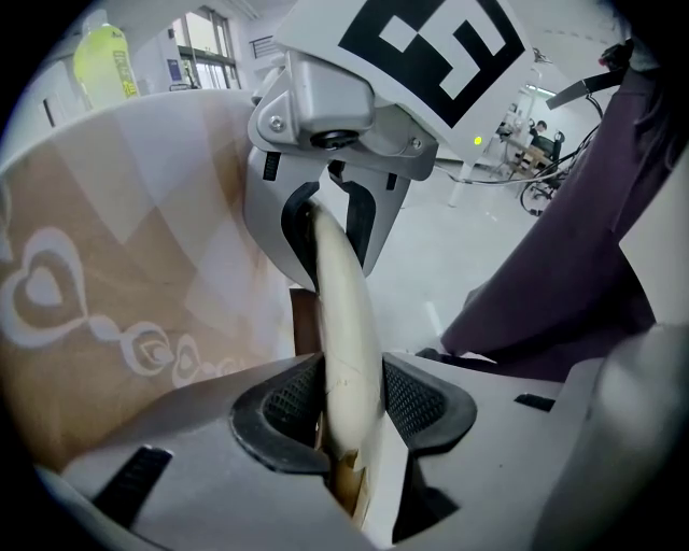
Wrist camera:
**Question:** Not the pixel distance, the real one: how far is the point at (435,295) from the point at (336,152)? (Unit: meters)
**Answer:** about 0.894 m

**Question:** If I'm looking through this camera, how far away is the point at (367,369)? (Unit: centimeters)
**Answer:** about 7.2 cm

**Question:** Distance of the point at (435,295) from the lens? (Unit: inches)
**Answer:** about 32.0 in

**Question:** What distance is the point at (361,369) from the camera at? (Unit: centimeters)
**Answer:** about 7.1 cm

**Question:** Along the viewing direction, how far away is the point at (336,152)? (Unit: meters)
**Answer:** about 0.086 m

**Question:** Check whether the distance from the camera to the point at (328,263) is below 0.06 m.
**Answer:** no

